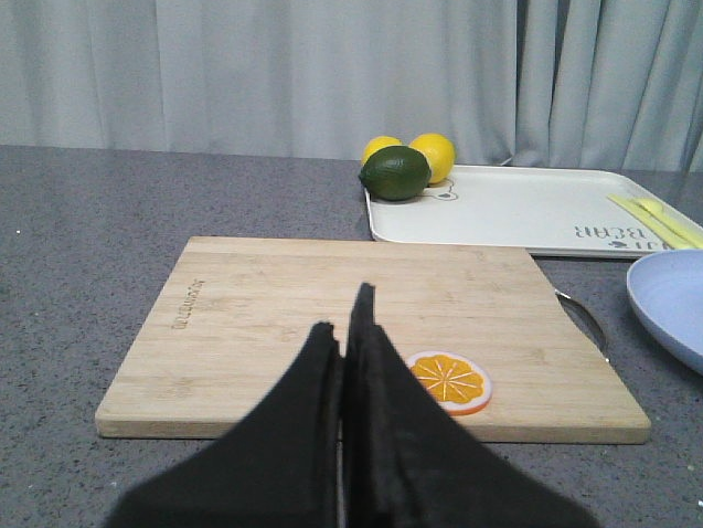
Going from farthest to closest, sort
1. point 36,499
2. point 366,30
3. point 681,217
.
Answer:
point 366,30 → point 681,217 → point 36,499

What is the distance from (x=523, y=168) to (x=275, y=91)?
1.240ft

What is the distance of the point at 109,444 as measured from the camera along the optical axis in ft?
1.047

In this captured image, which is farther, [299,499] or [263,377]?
[263,377]

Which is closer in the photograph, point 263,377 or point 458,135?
point 263,377

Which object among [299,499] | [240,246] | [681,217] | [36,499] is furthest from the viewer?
[681,217]

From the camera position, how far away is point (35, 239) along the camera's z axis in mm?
542

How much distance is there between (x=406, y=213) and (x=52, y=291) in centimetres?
37.6

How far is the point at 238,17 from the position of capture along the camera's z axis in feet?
2.386

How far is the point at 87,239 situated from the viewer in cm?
54.8

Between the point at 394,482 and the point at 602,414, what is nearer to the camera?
the point at 394,482

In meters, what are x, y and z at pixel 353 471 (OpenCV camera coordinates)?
(0.000, 0.036, 0.096)

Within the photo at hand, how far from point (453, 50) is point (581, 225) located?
317 mm

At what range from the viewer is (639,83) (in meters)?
0.792

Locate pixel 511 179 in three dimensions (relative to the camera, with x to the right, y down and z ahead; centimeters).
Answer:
(23.0, -12.2, 77.6)

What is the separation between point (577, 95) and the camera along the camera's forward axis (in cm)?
79.4

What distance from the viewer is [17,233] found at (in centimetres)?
55.0

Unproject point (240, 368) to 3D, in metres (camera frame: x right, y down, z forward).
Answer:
(-0.073, 0.068, 0.359)

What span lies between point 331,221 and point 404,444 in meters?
0.551

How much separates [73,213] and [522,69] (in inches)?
24.59

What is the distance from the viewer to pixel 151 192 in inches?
26.35

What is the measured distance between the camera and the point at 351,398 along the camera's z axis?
0.111 metres

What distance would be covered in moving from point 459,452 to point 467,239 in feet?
1.743
